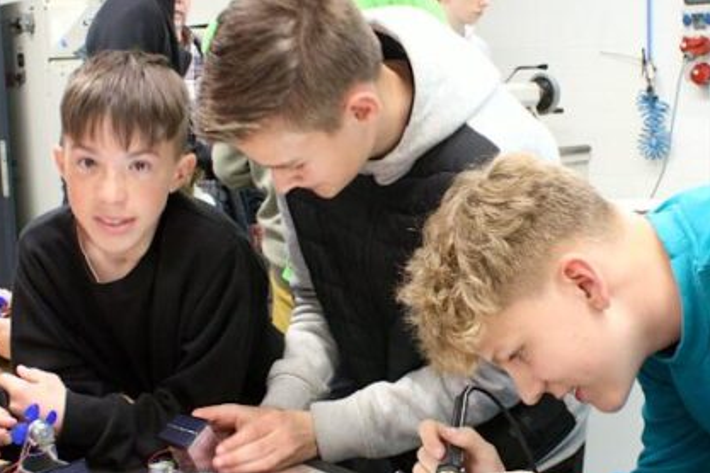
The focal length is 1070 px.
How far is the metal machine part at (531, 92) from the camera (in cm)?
417.2
